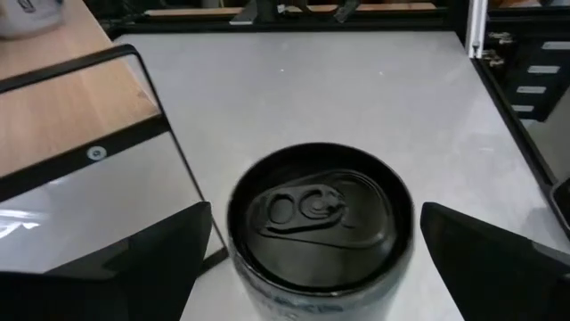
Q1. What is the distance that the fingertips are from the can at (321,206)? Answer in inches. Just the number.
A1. 1.0

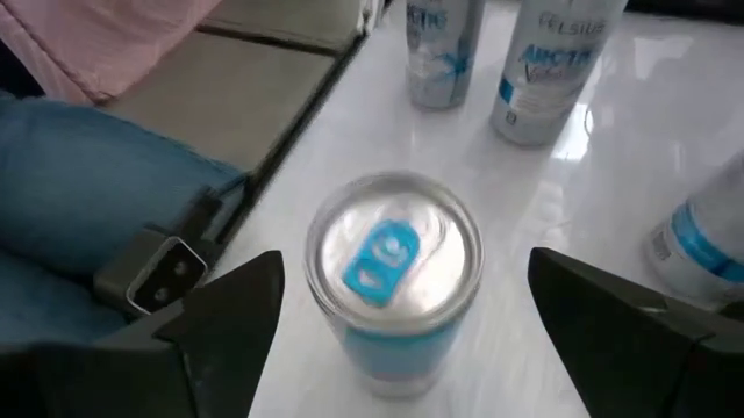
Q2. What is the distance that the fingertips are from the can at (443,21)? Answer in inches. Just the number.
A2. 8.5

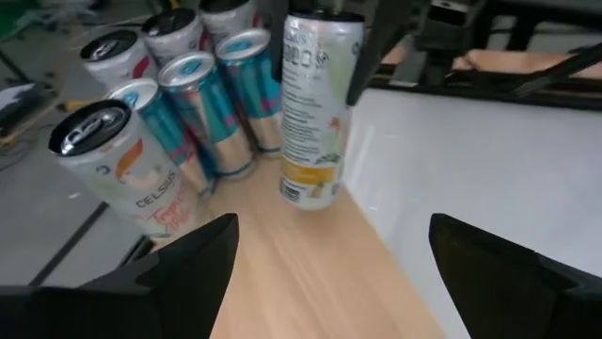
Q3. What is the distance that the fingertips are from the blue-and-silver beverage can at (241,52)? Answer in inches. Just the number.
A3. 8.6

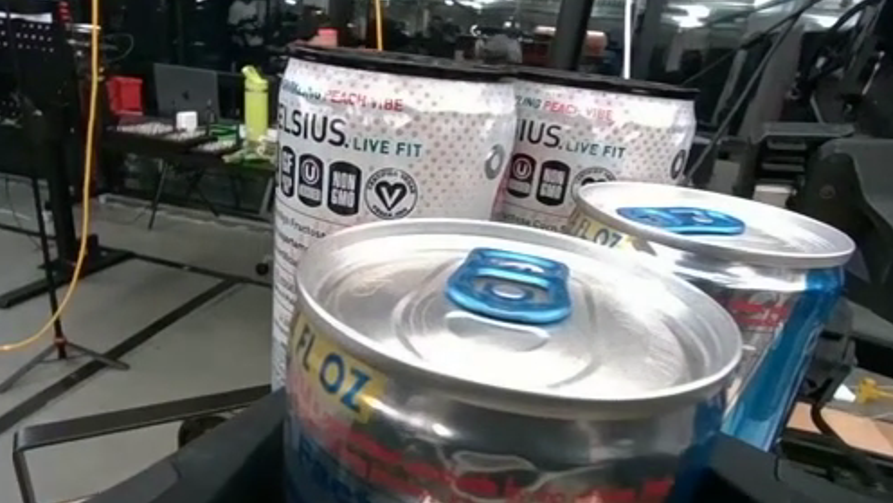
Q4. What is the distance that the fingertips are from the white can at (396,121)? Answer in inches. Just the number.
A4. 2.2

